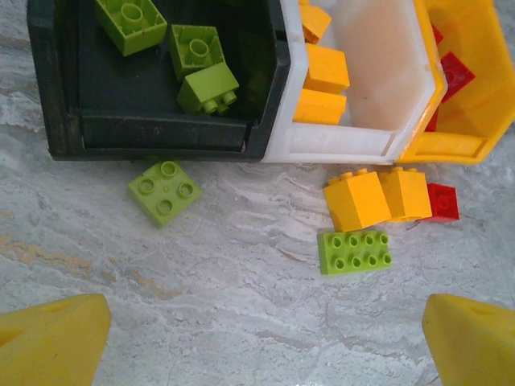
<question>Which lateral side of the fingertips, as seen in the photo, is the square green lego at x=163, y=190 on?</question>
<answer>Left.</answer>
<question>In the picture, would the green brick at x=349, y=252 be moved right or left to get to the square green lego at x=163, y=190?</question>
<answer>Left.</answer>
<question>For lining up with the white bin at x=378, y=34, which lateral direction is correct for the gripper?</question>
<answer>Right.</answer>
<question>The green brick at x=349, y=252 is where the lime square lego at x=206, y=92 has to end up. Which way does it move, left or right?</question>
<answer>Right.</answer>
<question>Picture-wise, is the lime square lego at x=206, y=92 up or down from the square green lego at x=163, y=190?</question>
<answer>Up.</answer>
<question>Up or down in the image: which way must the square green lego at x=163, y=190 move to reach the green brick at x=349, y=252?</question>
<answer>Down.</answer>
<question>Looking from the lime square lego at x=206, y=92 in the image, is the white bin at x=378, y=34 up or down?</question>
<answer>Up.</answer>
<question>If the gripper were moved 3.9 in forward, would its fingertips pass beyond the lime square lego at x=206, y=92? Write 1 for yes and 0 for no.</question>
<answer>0</answer>
